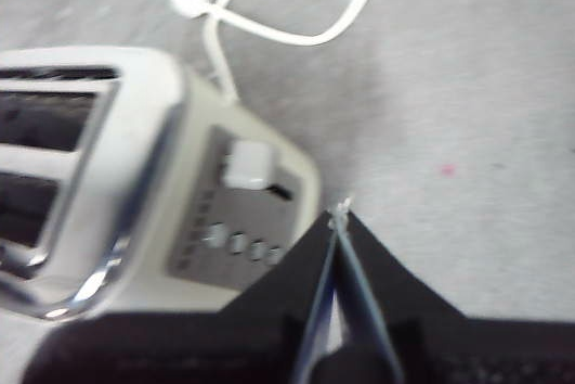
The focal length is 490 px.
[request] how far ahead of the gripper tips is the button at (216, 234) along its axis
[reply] 4.5 in.
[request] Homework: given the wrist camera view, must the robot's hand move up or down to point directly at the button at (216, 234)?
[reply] Down.
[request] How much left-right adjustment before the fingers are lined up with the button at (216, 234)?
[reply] 2.8 in left.
